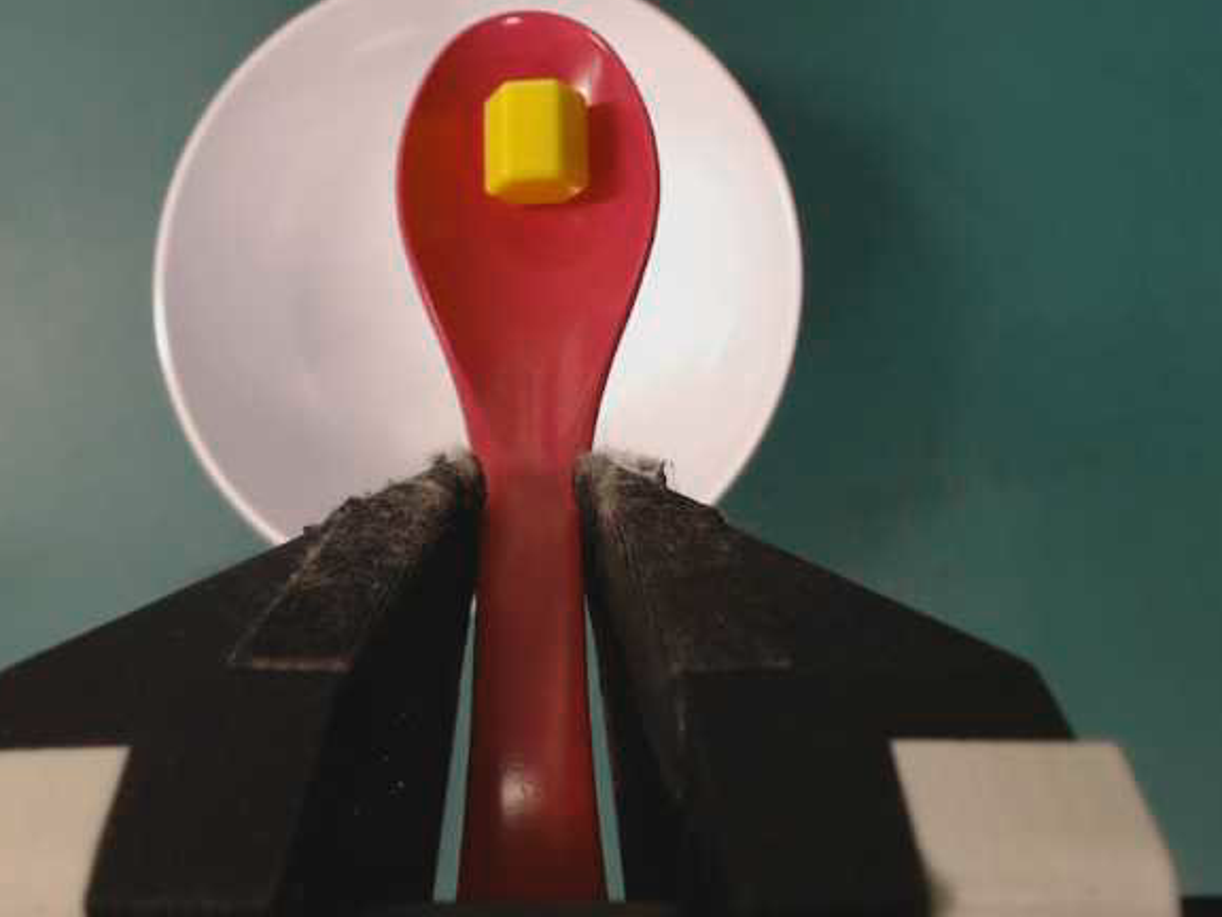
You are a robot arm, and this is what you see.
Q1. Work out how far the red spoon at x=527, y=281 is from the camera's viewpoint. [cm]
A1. 15.5

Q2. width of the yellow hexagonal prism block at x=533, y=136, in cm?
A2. 1.2

